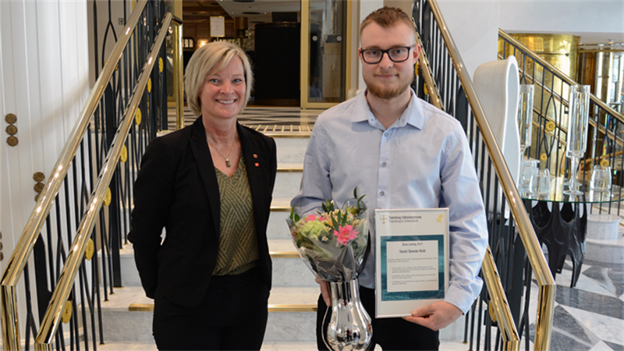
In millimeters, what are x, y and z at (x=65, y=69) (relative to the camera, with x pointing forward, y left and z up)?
(2650, 1311, 566)

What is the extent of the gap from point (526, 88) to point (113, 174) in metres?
2.79

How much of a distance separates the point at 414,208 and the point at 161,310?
89cm

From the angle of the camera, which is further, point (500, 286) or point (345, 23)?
point (345, 23)

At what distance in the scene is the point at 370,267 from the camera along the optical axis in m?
1.52

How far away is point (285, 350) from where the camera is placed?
2.67m

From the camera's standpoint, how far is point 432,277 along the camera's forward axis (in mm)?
1378

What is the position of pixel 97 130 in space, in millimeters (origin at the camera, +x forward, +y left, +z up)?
(2764, 1190, 248)

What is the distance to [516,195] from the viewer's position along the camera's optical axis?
6.47 ft

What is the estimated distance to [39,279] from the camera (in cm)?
212

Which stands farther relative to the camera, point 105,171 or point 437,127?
point 105,171

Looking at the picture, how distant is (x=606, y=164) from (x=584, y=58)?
33.7ft

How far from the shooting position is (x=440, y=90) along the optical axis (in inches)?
132

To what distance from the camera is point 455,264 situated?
4.59 feet

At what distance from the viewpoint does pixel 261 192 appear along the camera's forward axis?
1661 mm

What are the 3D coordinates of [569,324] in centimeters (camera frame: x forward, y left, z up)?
(366, -189, -109)

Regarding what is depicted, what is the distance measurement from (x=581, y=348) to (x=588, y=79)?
1144 centimetres

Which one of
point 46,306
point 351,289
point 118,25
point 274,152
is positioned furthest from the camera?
point 118,25

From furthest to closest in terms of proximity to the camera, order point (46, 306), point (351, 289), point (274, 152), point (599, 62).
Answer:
point (599, 62) > point (46, 306) > point (274, 152) > point (351, 289)

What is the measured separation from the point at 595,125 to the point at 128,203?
5131 millimetres

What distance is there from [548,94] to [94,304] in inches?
377

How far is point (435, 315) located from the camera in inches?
52.9

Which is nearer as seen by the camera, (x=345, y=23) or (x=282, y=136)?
(x=282, y=136)
